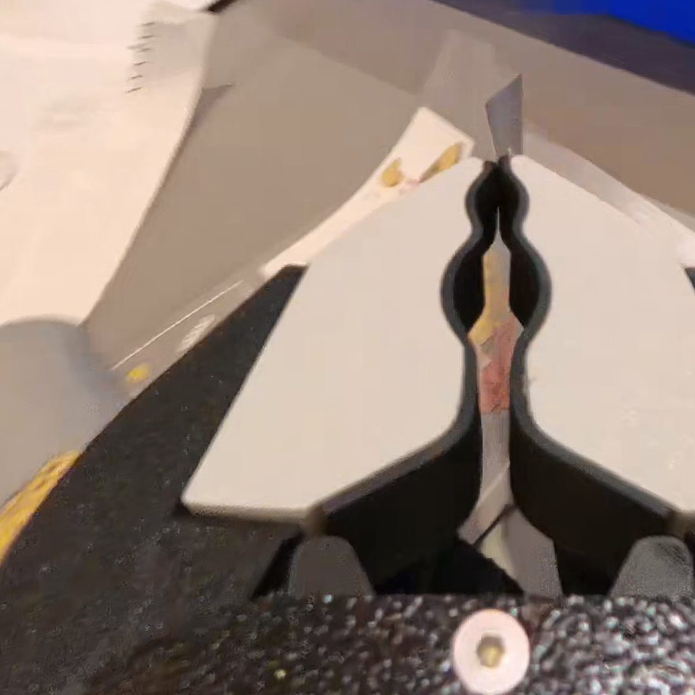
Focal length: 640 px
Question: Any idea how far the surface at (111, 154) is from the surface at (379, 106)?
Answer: Approximately 11.3 cm

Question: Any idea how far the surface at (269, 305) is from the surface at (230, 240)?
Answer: Approximately 17.2 cm

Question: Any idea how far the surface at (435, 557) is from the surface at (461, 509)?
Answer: Approximately 11.3 cm

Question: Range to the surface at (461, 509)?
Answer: Approximately 8.0 cm

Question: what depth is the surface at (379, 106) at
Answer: Approximately 27.0 cm

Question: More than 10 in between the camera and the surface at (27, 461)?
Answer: Nope

